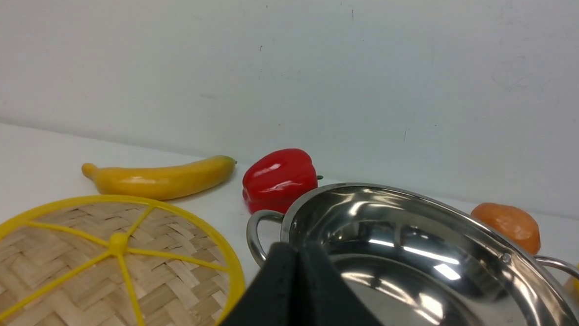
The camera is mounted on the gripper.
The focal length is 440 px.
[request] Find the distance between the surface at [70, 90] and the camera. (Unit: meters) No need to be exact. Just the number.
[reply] 0.57
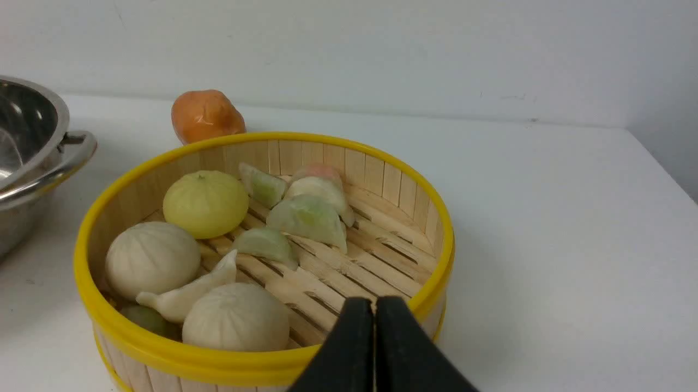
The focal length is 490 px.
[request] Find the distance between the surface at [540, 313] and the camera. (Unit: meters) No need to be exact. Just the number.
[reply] 0.33
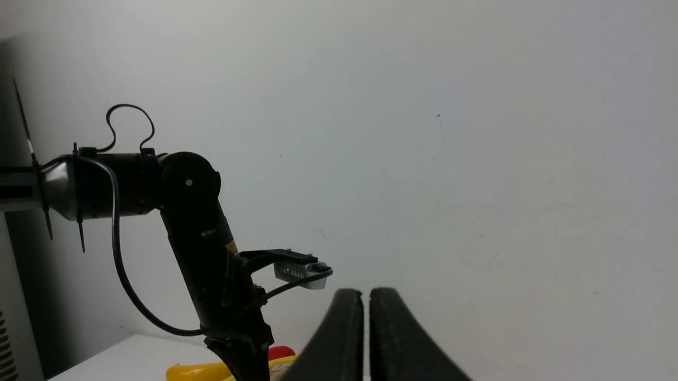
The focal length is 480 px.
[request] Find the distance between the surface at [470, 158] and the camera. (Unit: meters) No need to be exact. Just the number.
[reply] 0.61
